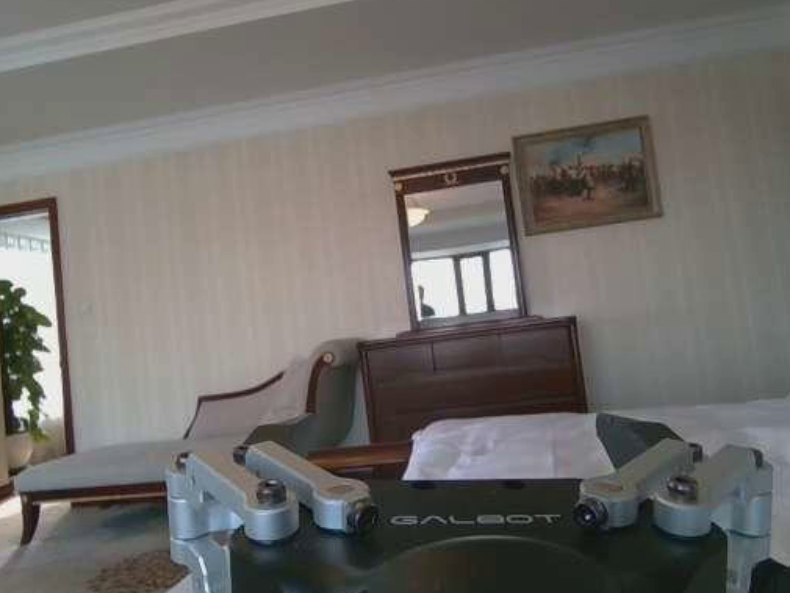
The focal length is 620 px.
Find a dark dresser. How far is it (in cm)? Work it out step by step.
Location: (517, 366)
Opposite edges: (364, 392), (579, 362)
Size in the image = sqrt((579 - 364)^2 + (392 - 362)^2) = 217 px
Physical size ≈ 111.7 cm
Distance = focal length * physical size / size in the image = 620 * 111.7 / 217 = 319.1 cm
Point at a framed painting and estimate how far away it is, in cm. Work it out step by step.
Location: (585, 176)
Opposite edges: (519, 186), (654, 165)
Size in the image = sqrt((654 - 519)^2 + (186 - 165)^2) = 137 px
Physical size ≈ 77.4 cm
Distance = focal length * physical size / size in the image = 620 * 77.4 / 137 = 350.3 cm
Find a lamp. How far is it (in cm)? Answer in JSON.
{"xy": [415, 213], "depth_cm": 368.1}
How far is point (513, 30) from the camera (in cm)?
333.9
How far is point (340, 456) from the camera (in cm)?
177.3
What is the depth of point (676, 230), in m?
3.500
